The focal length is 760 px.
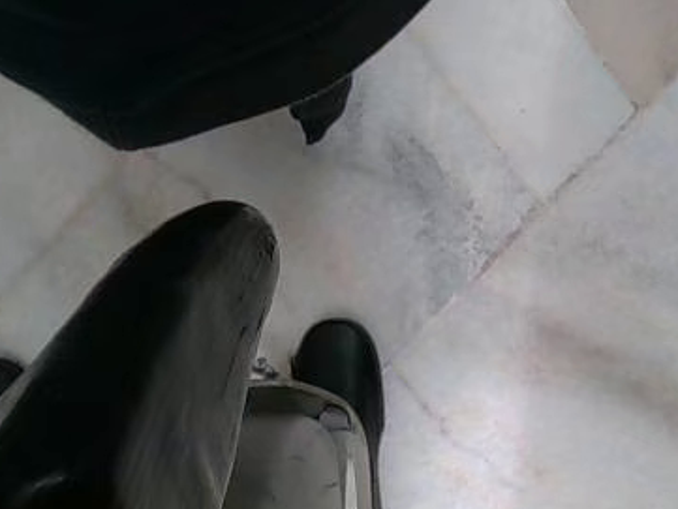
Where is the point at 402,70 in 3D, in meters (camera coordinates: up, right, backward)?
(0.153, 0.054, -0.625)

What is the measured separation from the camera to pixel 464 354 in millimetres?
621

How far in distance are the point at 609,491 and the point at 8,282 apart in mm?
529

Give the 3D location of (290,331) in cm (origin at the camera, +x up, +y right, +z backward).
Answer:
(-6.3, -3.9, -63.2)

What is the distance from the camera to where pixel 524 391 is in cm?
61.7

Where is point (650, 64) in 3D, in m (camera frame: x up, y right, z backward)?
(0.160, 0.261, -0.609)

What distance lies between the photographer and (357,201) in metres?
0.628

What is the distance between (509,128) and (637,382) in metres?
0.239

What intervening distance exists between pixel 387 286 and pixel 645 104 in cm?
26.4

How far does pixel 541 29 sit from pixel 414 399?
32.6 centimetres

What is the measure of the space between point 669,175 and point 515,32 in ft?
0.578

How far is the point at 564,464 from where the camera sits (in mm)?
614

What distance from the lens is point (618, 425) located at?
0.610 metres

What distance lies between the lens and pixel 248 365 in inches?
3.86

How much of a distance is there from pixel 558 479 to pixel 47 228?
0.473m

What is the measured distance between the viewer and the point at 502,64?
619 mm

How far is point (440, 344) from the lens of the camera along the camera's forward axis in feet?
2.042

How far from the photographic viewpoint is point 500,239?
2.029ft
